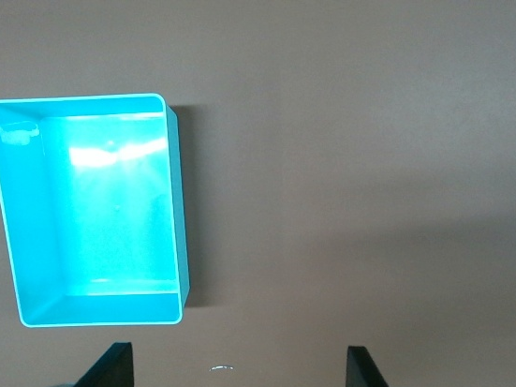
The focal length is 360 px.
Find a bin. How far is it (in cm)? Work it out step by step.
Location: (178, 215)
Edge pixels: (80, 96), (96, 325)
Size in pixels = √((96 − 80)² + (325 − 96)²) = 230 px
True size ≈ 32.9 cm
Depth = focal length × true size / size in pixels = 360 × 32.9 / 230 = 51.5 cm
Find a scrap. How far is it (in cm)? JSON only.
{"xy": [224, 368], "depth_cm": 65.4}
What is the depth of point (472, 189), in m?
0.592
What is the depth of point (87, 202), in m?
0.600
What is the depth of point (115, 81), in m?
0.564
